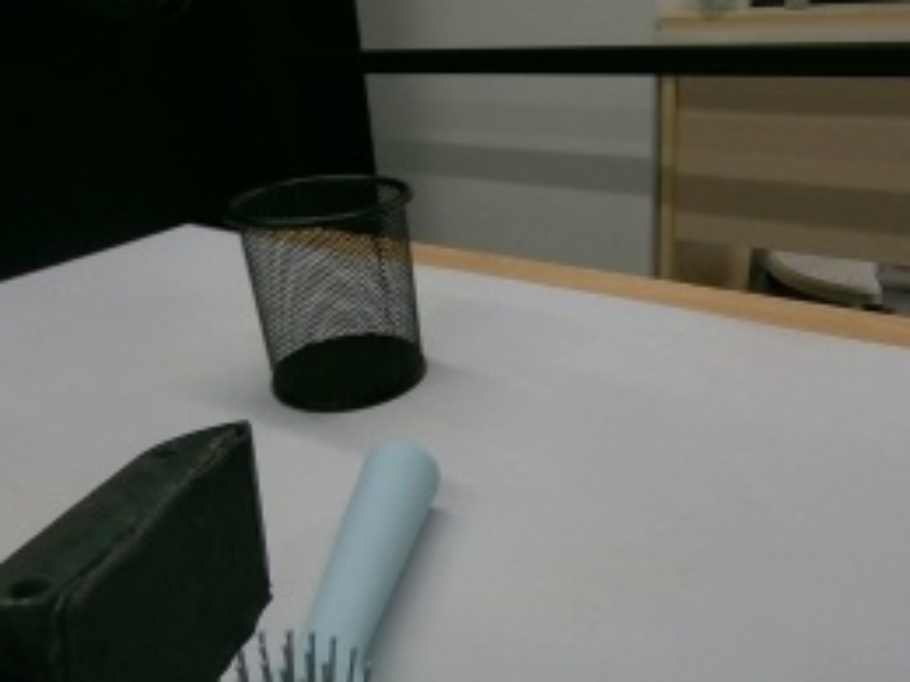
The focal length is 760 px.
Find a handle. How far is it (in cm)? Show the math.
Location: (393, 494)
Opposite edges: (336, 535), (404, 561)
Span in pixels = sqrt((404 - 336)^2 + (561 - 535)^2) = 73 px
Physical span ≈ 2.5 cm
Distance = focal length * physical span / span in pixels = 760 * 2.5 / 73 = 26.0 cm
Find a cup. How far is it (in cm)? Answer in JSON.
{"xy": [327, 243], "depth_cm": 33.8}
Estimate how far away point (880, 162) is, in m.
1.299
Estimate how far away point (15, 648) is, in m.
0.059
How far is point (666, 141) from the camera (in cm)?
148.8
